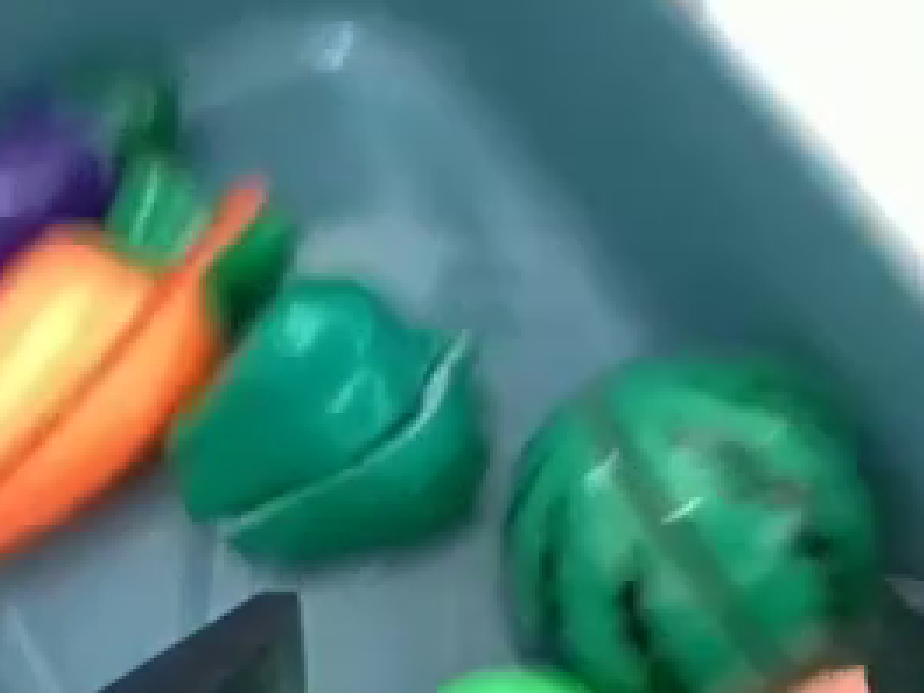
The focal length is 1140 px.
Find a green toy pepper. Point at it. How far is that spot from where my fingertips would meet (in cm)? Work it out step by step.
Where the fingertips would meet: pixel (581, 638), depth ≈ 11.0 cm
Green toy pepper: pixel (330, 446), depth ≈ 19.7 cm
Ahead = object depth − fingertip depth = 19.7 − 11.0 = 8.7 cm
Right of the fingertips ≈ -3.5 cm
Down from the fingertips ≈ -1.8 cm
Total distance = √(ahead² + right² + down²) = √(8.7² + (-3.5)² + (-1.8)²) = 9.5 cm
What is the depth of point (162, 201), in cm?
21.5
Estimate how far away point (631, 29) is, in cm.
19.7
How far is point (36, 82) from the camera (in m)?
0.24
